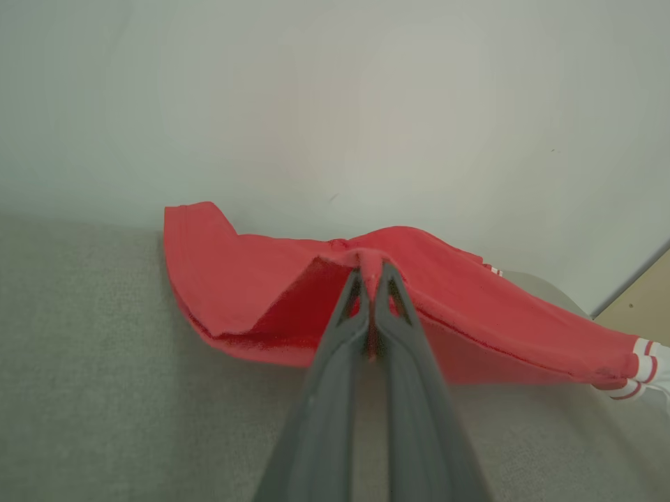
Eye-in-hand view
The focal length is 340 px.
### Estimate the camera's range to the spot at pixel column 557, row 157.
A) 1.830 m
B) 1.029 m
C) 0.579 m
C)

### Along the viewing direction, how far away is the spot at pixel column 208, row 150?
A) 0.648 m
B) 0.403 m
B)

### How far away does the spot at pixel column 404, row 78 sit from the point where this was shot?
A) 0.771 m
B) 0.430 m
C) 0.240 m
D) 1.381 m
B)

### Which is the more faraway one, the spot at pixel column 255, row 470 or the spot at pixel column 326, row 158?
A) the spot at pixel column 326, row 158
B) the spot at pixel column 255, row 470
A)

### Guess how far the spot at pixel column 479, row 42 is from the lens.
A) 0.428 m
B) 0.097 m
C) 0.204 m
A)

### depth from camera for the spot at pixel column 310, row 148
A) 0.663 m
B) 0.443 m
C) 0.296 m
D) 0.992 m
B)

